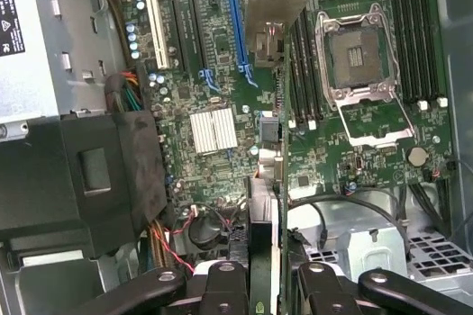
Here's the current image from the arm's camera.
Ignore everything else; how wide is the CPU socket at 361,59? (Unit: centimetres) 7.9 centimetres
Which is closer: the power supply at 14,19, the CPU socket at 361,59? the power supply
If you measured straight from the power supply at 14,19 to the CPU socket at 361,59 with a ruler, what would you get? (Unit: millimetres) 302 millimetres
